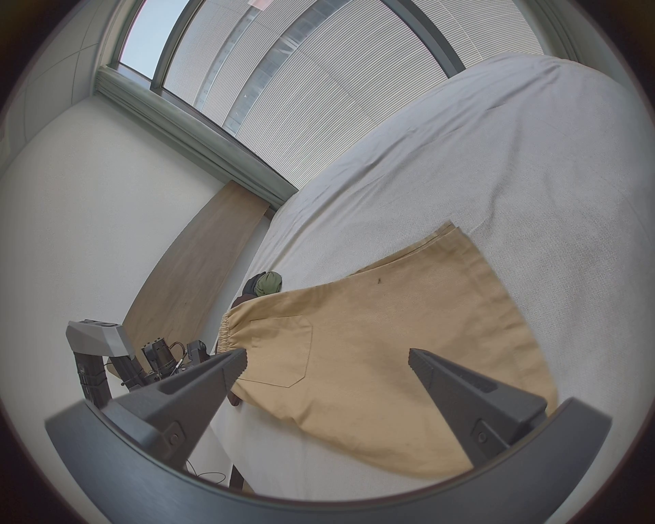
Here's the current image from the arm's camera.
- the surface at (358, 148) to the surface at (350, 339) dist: 899 mm
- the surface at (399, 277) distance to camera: 238 mm
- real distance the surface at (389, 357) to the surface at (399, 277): 108 mm
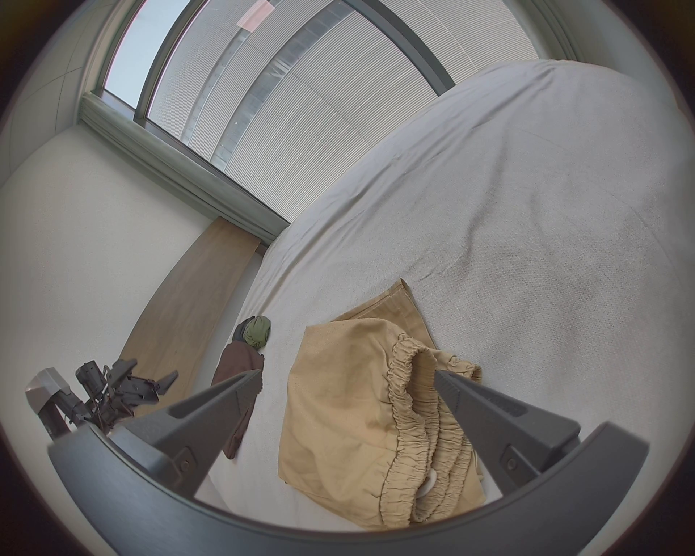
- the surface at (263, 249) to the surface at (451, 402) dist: 1553 mm
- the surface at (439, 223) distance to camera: 257 mm
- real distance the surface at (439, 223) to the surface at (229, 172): 1473 mm
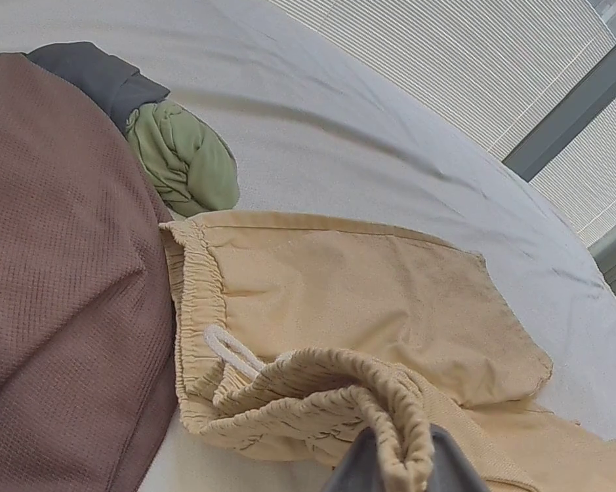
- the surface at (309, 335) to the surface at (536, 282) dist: 569 mm
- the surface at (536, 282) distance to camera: 587 mm
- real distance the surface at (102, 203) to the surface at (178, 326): 99 mm
